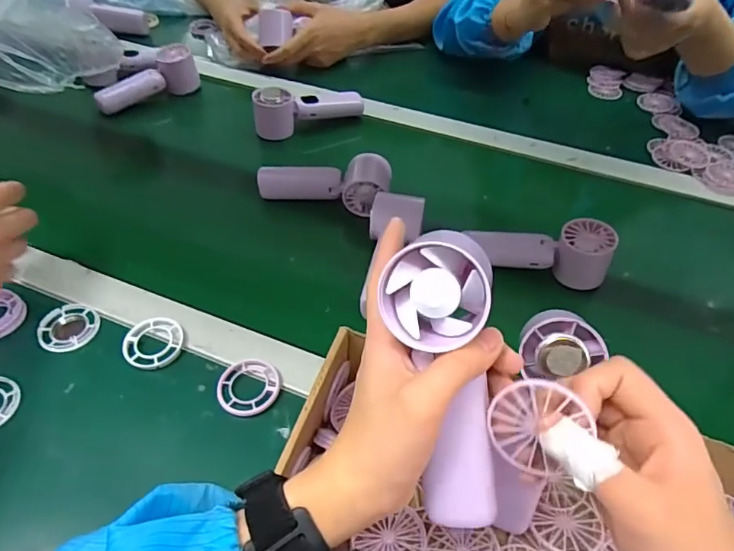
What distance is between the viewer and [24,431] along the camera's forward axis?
1.382 ft

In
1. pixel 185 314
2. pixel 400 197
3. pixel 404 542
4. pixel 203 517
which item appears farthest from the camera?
pixel 400 197

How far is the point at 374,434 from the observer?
244 millimetres

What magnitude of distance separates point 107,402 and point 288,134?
44.1cm

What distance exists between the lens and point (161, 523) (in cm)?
24.2

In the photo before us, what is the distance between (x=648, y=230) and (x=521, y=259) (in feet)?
1.59

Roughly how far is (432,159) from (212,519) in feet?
2.48

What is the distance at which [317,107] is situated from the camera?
0.72 meters

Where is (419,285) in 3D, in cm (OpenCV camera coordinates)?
(2.6, 0.5, 25.3)

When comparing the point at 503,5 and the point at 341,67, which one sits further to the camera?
the point at 341,67

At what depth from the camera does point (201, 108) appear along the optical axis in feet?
2.78

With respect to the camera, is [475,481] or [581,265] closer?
[475,481]

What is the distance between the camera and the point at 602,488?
22.2cm

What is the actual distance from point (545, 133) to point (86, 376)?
2.235 ft

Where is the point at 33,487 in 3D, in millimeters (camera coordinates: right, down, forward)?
(-265, 168, 402)

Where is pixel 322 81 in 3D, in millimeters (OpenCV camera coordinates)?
(-78, -339, 885)

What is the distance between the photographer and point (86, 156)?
149.6 centimetres

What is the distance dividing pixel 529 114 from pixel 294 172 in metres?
0.42

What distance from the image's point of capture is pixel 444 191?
3.019 ft

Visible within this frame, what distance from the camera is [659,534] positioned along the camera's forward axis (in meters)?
0.21

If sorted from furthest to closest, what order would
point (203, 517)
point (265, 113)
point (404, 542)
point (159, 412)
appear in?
point (265, 113) → point (159, 412) → point (404, 542) → point (203, 517)

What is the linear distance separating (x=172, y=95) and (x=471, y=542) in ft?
2.51

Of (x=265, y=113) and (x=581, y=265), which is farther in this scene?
(x=265, y=113)
